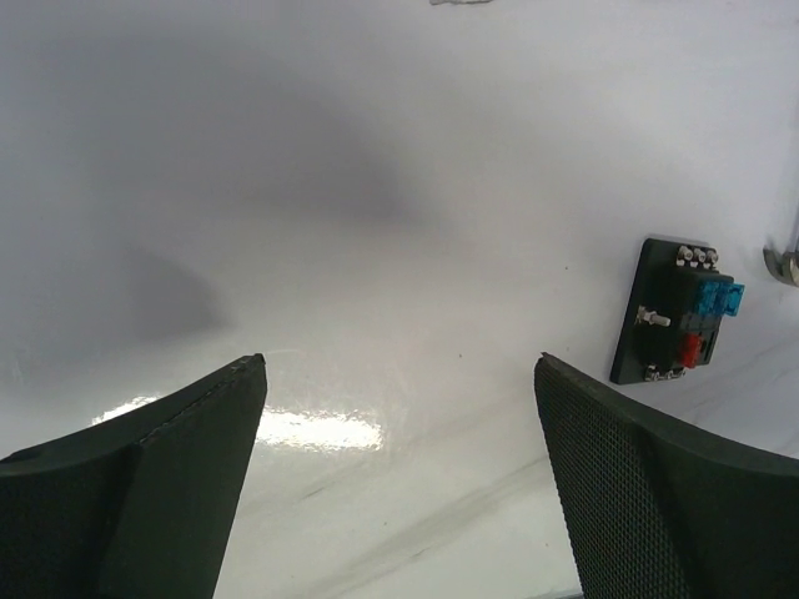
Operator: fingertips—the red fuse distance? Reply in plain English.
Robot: Measured at the fingertips, my distance to the red fuse is 0.208m.
